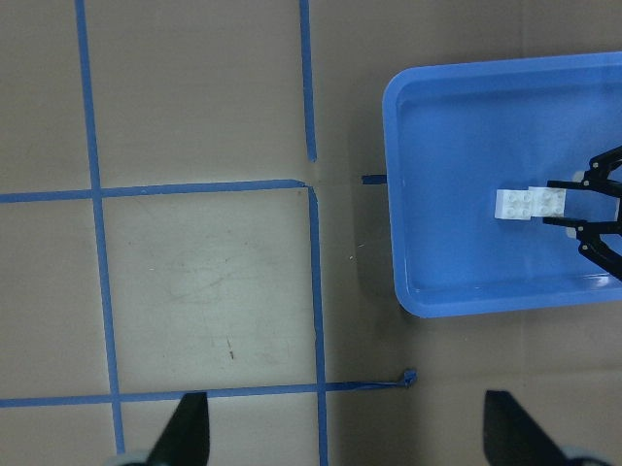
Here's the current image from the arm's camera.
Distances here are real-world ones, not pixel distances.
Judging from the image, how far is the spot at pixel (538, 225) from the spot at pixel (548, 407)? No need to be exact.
9 in
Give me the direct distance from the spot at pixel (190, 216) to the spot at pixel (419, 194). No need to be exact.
10 in
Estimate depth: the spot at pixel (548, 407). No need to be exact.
21 in
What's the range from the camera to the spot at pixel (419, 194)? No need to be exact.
20 in
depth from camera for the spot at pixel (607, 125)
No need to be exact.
20 in
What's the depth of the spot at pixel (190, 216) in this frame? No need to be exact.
20 in
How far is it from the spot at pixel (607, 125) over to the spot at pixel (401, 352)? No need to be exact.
14 in
